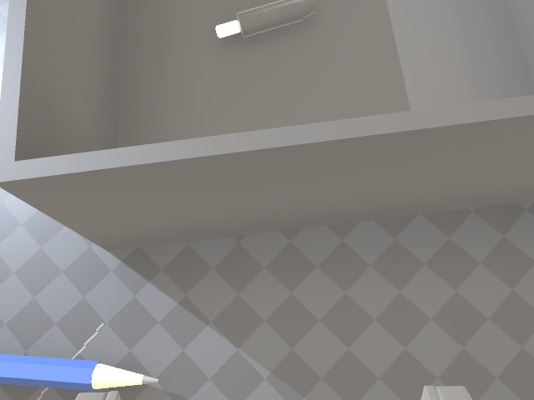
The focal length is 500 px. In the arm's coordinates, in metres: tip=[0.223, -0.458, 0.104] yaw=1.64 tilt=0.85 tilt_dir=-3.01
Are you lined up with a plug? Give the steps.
Plug: pixel (267, 17)
Going straight down, the gripper lands at: (284, 389)
Gap right in the image ≈ -0.002 m
Gap up in the image ≈ 0.154 m
Image right, in the arm's axes = (cos(yaw), sin(yaw)) = (cos(1.64), sin(1.64)) = (-0.069, 0.998)
Image up, in the arm's axes = (-sin(yaw), cos(yaw)) = (-0.998, -0.069)
Move = gap right * image right + gap up * image up = -0.002 * (-0.069, 0.998) + 0.154 * (-0.998, -0.069) = (-0.154, -0.013) m
New position = tip + move = (0.223, -0.458) + (-0.154, -0.013) = (0.069, -0.471) m
Distance to move = sqrt((-0.154)^2 + (-0.013)^2) = 0.155 m
Lined up (within 0.02 m)? 0.155 >= 0.02, so no
